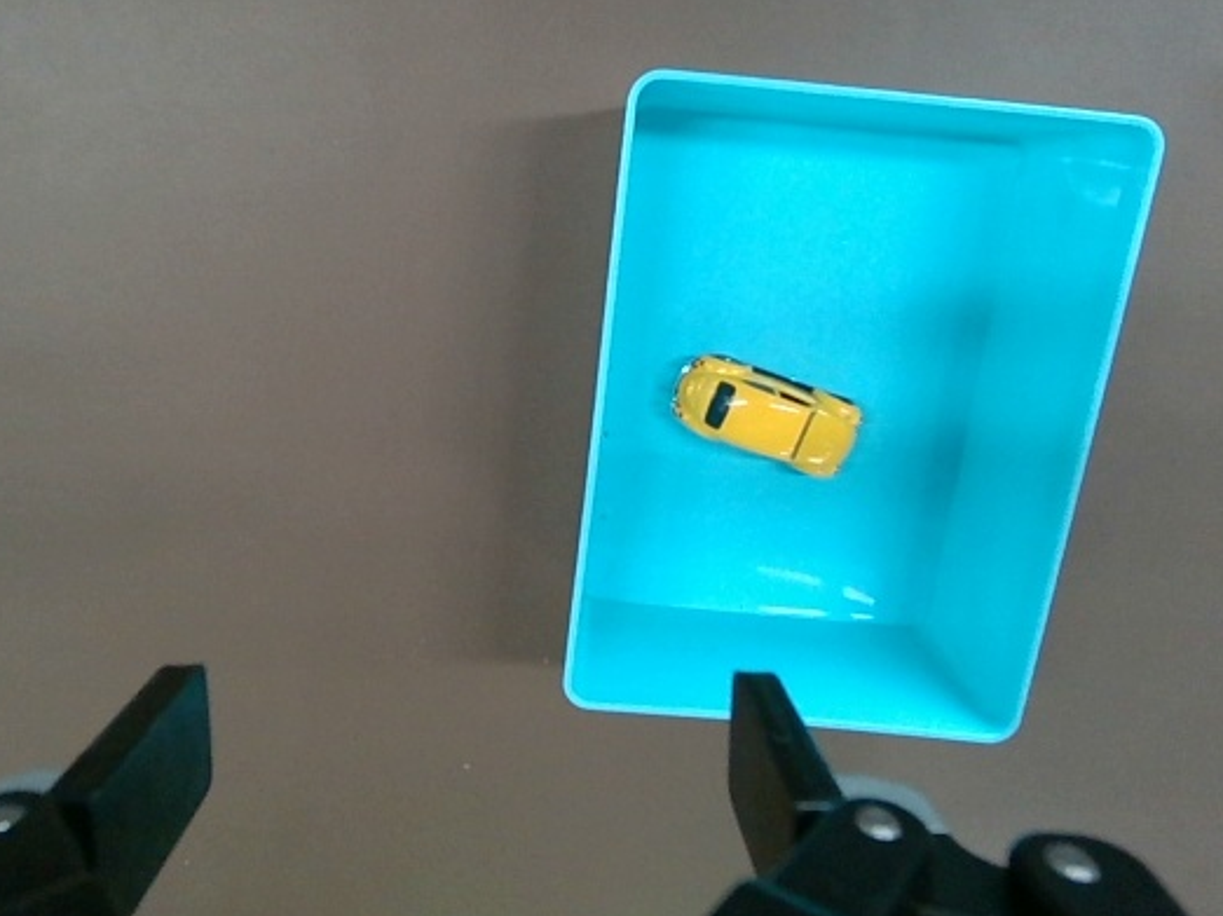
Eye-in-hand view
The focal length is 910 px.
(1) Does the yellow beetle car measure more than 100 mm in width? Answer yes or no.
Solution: No.
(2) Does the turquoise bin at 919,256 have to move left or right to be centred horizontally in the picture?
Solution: Left.
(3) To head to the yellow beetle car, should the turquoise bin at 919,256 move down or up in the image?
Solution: Down.
